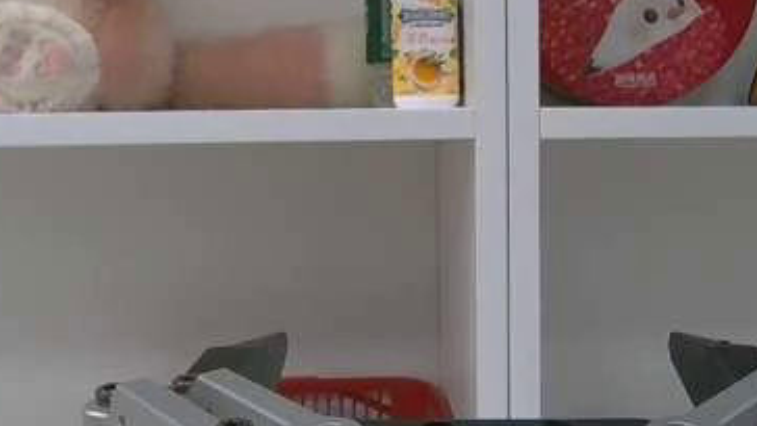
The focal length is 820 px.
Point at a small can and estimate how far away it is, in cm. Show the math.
Pixel: (427, 50)
Edges: (393, 45), (457, 43)
Size in pixels = √((457 - 393)² + (45 - 43)²) = 64 px
Physical size ≈ 4.0 cm
Depth = focal length · physical size / size in pixels = 820 · 4.0 / 64 = 51.2 cm
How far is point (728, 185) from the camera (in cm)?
74.1
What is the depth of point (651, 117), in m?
0.48
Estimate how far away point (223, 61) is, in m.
0.63
